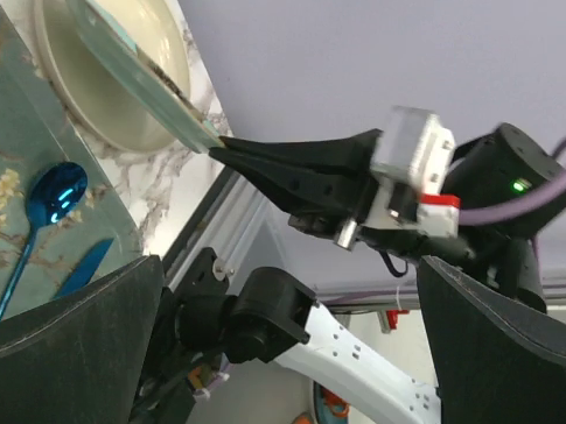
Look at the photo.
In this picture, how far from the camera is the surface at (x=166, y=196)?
52.1 cm.
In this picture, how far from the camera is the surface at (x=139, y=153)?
44.5 cm.
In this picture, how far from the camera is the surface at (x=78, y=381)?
10.0 cm.
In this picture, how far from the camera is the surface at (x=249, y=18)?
60.4 cm.
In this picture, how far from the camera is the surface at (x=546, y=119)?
57.7 cm.
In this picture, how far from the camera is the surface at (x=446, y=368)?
11.7 cm.
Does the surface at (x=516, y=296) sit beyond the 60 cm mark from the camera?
No.
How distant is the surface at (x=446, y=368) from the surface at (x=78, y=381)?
8.8 cm.
